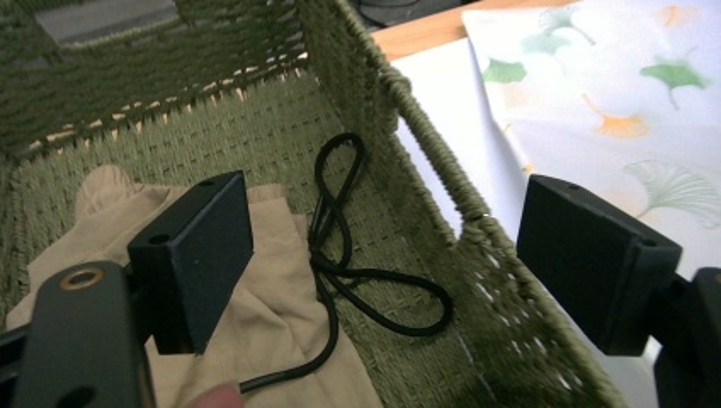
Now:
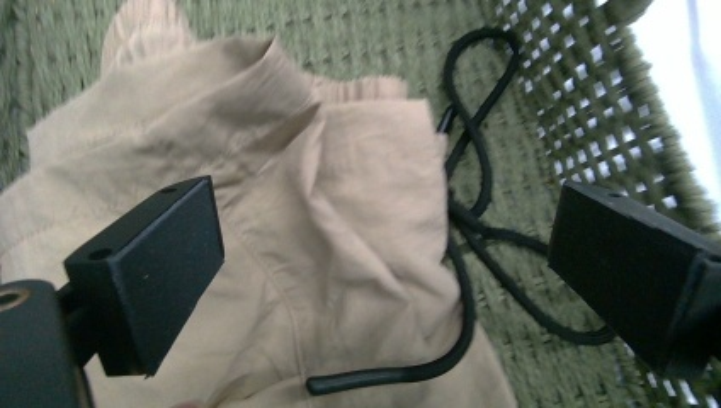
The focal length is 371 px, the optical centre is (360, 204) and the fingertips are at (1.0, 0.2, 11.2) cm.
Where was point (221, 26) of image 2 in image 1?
[159, 166]
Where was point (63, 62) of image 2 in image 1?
[48, 212]
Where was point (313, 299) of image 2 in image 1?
[232, 341]
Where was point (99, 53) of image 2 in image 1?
[73, 202]
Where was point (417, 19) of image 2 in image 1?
[296, 136]
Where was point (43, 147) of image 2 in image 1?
[40, 273]
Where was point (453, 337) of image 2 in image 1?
[323, 344]
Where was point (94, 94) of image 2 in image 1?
[72, 234]
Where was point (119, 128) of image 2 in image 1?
[89, 252]
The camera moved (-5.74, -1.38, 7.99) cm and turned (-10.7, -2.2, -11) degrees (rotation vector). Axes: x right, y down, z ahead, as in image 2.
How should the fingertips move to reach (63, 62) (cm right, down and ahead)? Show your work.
Match in image 1: (48, 212)
Lens distortion: small
Corrected for the turn = (48, 212) rotated by (10.7, 2.2, 11) degrees = (74, 85)
Shift in y = 85 - 62 = 23 px
Pixels from centre = 85 - 204 = -119 px
Depth = (focal length · move down - pixels from centre · move ahead) / shift = (371 · (-1.38) - (-119) · 7.99) / 23 = (-511.98 - (-950.81)) / 23 = 438.83 / 23 = 19.1 cm
Right of the camera ≈ -15.5 cm
Down from the camera ≈ -7.4 cm
Offset = (right, down, depth) - fingertips = (-15.5, -7.4, 19.1) - (1.0, 0.2, 11.2) = (-16.5, -7.6, 7.9) cm
Between the fingers? no
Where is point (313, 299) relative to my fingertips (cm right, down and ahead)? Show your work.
Match in image 1: (232, 341)
Lens distortion: small
Corrected for the turn = (232, 341) rotated by (10.7, 2.2, 11) degrees = (237, 242)
Shift in x = 237 - 313 = -76 px
Pixels from centre = 237 - 360 = -123 px
Depth = (focal length · move right - pixels from centre · move ahead) / shift = (371 · (-5.74) - (-123) · 7.99) / (-76) = (-2129.54 - (-982.77)) / (-76) = -1146.77 / (-76) = 15.1 cm
Right of the camera = (x - centre x) · depth / focal length = (313 - 360) · 15.1 / 371 = -1.9 cm
Down from the camera = (y - centre y) · depth / focal length = (299 - 204) · 15.1 / 371 = 3.9 cm
Offset = (right, down, depth) - fingertips = (-1.9, 3.9, 15.1) - (1.0, 0.2, 11.2) = (-2.9, 3.7, 3.9) cm
Between the fingers? no
